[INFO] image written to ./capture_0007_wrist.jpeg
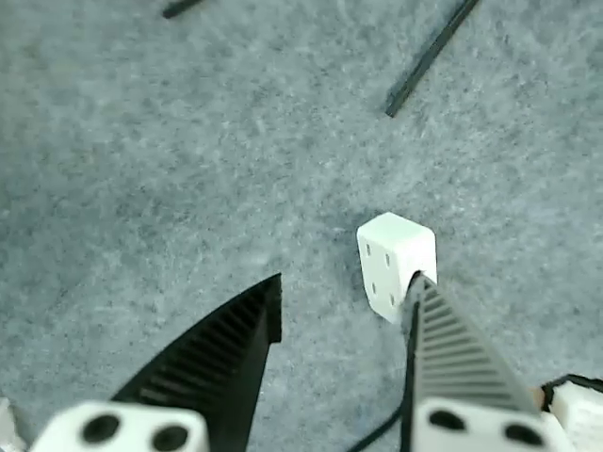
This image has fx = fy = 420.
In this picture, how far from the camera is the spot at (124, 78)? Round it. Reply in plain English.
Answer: I'd say 17 cm.
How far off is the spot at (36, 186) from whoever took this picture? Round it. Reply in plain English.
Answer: About 19 cm from the camera.
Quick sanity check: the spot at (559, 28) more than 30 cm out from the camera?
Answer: nope
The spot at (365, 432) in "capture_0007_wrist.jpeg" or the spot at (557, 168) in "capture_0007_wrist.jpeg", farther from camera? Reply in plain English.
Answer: The spot at (365, 432) in "capture_0007_wrist.jpeg".
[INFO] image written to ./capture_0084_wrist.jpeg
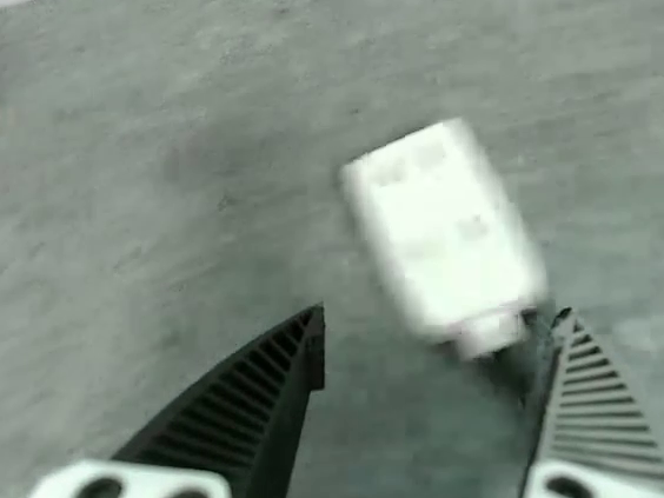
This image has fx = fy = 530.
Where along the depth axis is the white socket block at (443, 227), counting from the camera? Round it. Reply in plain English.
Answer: The camera is 13 cm from the white socket block at (443, 227).
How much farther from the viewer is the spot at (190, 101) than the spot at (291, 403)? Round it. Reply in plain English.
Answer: The spot at (190, 101) sits 7 cm further back.
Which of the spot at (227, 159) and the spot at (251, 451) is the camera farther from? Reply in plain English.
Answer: The spot at (227, 159), I'd say.
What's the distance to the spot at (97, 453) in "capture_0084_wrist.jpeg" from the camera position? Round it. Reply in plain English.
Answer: The spot at (97, 453) in "capture_0084_wrist.jpeg" sits about 14 cm away.
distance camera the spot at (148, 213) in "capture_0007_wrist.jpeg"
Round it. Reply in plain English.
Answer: 19 cm from the camera.
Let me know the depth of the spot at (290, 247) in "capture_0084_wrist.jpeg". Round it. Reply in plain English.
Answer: Looks like 14 cm.
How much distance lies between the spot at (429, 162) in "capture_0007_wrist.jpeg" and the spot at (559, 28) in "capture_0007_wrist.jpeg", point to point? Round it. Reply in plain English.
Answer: It's about 7 cm.
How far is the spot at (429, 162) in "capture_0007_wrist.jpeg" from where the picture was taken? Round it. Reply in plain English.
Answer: Roughly 18 cm from the viewpoint.
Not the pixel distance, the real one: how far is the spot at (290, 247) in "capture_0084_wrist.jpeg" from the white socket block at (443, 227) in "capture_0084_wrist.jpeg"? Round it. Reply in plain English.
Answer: It comes to 4 cm.
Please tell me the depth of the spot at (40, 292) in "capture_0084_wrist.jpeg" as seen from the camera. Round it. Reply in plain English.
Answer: 17 cm from the camera.
